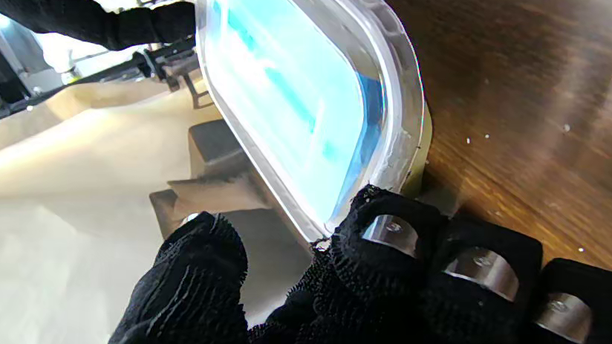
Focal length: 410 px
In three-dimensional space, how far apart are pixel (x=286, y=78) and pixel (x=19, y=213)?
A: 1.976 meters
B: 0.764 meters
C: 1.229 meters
B
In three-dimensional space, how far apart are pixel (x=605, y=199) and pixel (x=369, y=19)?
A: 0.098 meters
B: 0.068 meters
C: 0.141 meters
A
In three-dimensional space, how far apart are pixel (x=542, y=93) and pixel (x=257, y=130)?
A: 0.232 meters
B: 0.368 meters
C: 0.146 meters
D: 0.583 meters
C
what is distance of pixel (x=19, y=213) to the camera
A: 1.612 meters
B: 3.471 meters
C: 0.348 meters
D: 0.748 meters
D
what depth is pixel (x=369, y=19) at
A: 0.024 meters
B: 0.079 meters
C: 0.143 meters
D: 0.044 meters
C
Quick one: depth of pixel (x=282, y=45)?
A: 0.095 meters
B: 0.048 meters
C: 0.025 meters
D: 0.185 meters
D
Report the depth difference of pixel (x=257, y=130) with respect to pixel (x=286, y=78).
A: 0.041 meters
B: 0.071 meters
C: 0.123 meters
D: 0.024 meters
A
